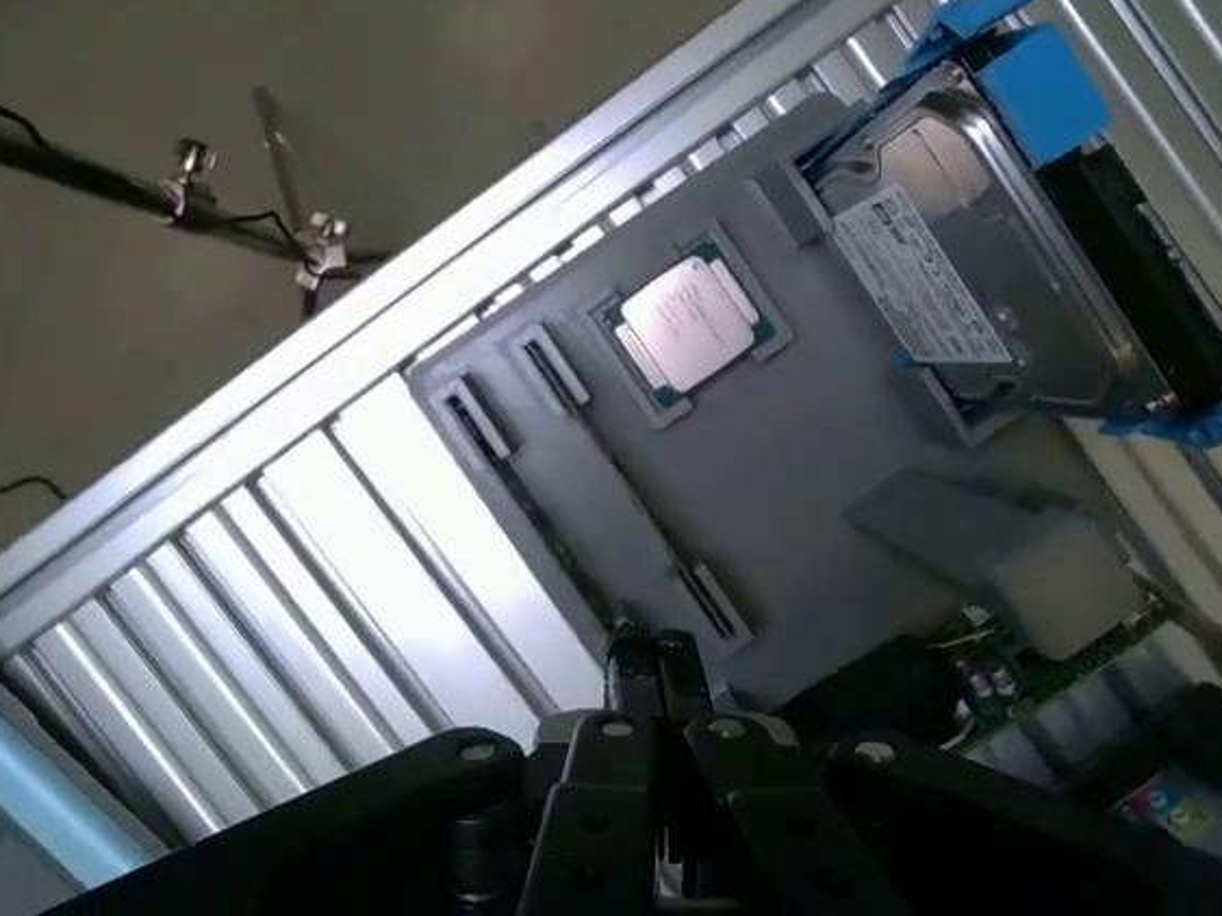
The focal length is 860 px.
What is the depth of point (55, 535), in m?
0.347
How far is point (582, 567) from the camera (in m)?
0.339
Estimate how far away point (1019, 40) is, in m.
0.187
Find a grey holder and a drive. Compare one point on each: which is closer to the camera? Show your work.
Grey holder: pixel (838, 463), depth ≈ 33.9 cm
Drive: pixel (962, 289), depth ≈ 24.4 cm
Depths: 24.4 < 33.9
Answer: drive
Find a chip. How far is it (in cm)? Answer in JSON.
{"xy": [697, 328], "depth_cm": 32.5}
